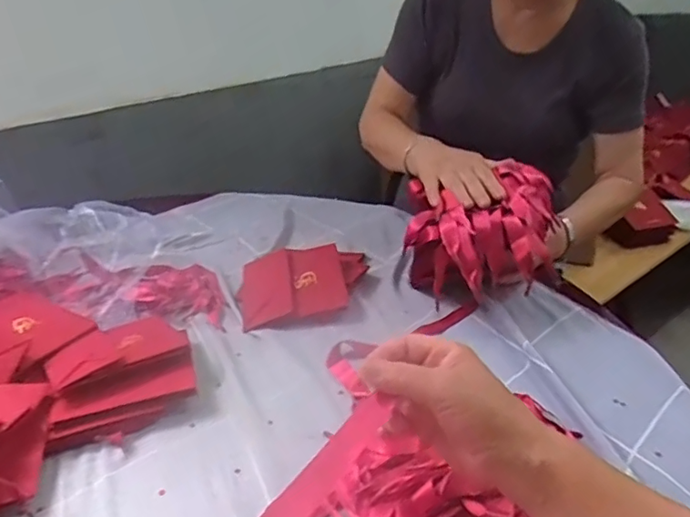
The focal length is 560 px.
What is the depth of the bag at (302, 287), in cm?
77.4
